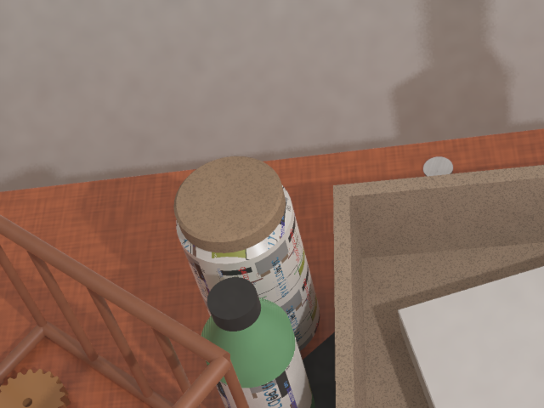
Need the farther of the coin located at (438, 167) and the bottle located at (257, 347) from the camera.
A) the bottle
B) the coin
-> B) the coin
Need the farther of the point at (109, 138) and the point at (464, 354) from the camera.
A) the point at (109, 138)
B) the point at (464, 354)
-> A) the point at (109, 138)
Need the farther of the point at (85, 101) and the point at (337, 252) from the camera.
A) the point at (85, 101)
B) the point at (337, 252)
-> A) the point at (85, 101)
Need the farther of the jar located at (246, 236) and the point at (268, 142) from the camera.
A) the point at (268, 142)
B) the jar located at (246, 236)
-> A) the point at (268, 142)
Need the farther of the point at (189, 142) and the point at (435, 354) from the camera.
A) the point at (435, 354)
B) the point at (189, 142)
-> B) the point at (189, 142)
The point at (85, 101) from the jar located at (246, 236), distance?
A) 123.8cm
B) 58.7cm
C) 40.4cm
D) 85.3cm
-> B) 58.7cm
